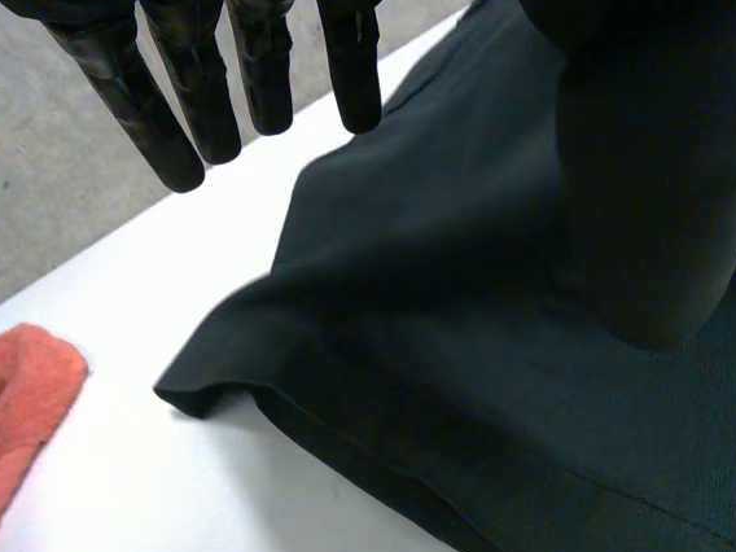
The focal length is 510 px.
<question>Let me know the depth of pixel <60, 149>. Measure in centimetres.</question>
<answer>approximately 55.5 centimetres</answer>
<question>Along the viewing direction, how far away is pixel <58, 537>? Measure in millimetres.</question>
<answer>approximately 235 millimetres</answer>
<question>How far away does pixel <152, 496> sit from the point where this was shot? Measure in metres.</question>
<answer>approximately 0.236 metres</answer>
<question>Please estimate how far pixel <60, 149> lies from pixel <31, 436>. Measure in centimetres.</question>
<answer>approximately 38.7 centimetres</answer>
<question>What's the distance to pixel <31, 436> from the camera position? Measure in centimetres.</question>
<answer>approximately 28.4 centimetres</answer>
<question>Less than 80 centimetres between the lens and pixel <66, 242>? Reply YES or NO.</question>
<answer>YES</answer>
